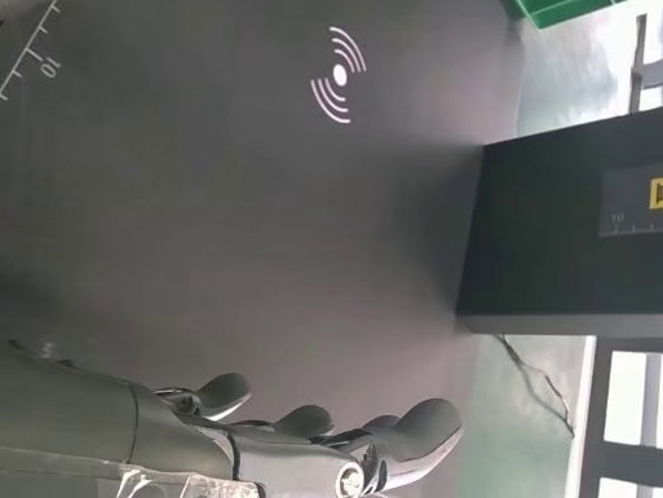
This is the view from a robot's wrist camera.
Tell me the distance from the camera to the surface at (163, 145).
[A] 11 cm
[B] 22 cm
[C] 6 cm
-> B
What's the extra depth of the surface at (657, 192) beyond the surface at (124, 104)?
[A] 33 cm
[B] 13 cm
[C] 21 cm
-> B
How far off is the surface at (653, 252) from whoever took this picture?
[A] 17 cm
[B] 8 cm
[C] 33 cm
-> C
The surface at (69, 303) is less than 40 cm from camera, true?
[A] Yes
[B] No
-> A
